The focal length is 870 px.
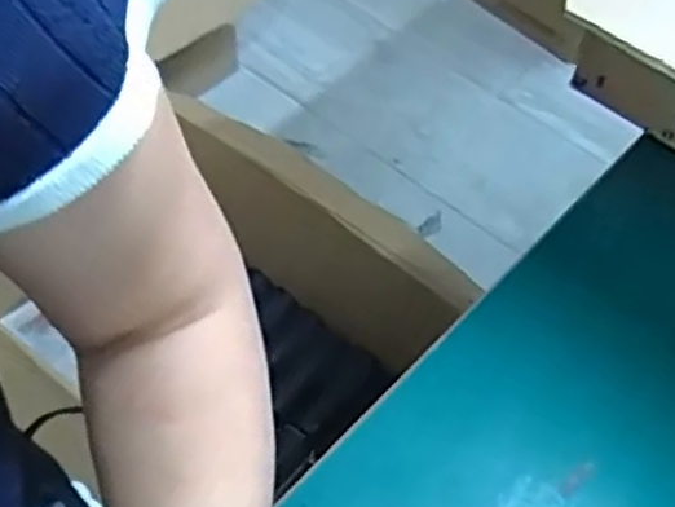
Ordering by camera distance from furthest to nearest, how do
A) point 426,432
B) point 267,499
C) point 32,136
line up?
point 426,432 > point 267,499 > point 32,136

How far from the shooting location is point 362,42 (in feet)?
6.406

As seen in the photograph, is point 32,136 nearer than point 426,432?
Yes

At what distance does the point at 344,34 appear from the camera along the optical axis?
6.440 ft

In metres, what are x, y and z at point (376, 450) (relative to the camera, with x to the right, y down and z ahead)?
(0.027, 0.135, 0.582)

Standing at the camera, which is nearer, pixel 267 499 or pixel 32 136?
pixel 32 136

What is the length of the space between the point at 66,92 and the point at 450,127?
1.590 m

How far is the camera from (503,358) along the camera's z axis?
25.18 inches

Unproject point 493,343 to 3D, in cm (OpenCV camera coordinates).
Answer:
(11.5, 6.8, 64.5)

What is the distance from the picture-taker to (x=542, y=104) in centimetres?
185.1

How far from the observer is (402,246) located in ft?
3.909

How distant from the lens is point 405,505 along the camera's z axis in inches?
22.04

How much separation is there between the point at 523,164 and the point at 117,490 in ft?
4.816

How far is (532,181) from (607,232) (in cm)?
97.7

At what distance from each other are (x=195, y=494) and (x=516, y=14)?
1779 millimetres

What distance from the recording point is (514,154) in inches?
67.75

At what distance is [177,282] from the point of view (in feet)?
1.039

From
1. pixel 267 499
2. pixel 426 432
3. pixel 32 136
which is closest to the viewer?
pixel 32 136

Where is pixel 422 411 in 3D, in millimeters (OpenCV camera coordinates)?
(60, 112, 604)

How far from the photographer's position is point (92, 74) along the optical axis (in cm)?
23.9

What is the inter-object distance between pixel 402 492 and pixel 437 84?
55.10 inches
